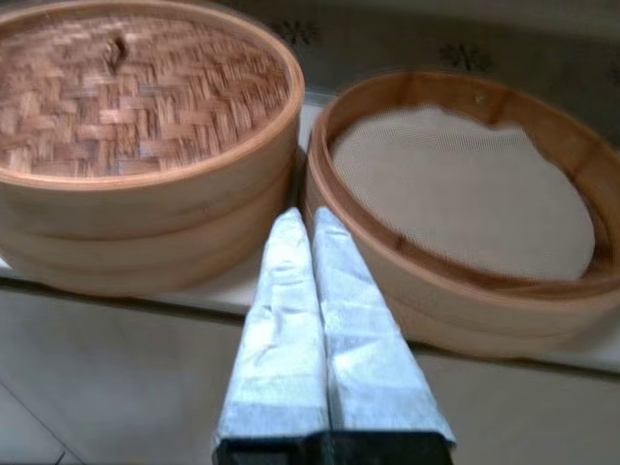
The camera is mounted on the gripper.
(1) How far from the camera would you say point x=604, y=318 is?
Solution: Approx. 0.347 m.
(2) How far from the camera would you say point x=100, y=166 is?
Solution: Approx. 0.230 m.
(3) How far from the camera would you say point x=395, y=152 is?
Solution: Approx. 0.386 m.
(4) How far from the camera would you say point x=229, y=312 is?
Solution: Approx. 0.326 m.
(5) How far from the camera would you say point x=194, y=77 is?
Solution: Approx. 0.299 m.
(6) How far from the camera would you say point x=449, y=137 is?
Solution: Approx. 0.409 m.
